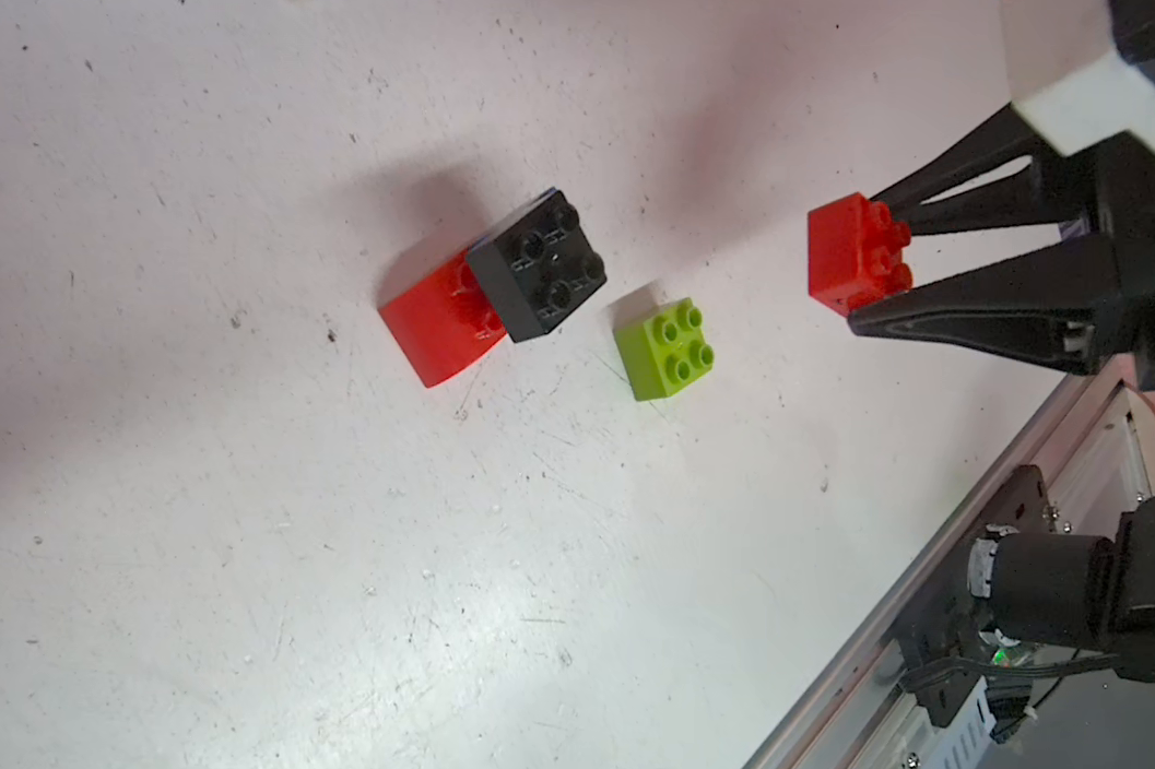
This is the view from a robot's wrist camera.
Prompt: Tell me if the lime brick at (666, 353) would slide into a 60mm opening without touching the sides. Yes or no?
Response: yes

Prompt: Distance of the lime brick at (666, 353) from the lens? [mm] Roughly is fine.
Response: around 307mm

